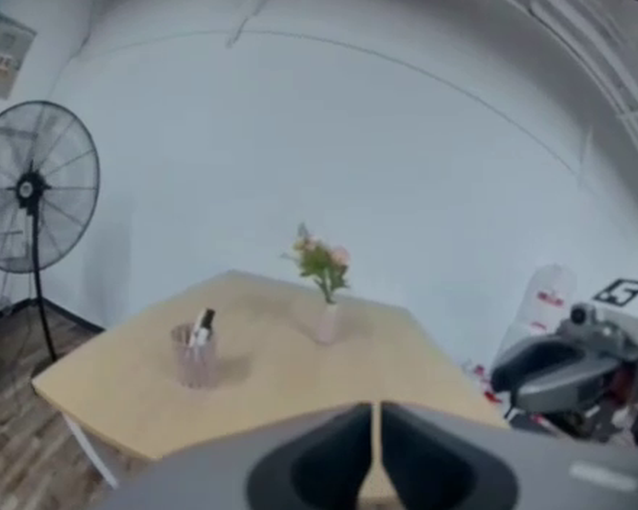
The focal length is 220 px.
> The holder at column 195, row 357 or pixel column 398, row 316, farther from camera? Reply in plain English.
The more distant is pixel column 398, row 316.
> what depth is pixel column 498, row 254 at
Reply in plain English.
Somewhere near 110.2 cm.
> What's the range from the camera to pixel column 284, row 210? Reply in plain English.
Approximately 116.4 cm.
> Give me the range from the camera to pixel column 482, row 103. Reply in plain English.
104.1 cm, roughly.
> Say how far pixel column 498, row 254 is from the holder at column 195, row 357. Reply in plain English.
I get 155.6 cm.
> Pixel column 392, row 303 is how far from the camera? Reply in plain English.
117.0 cm, roughly.
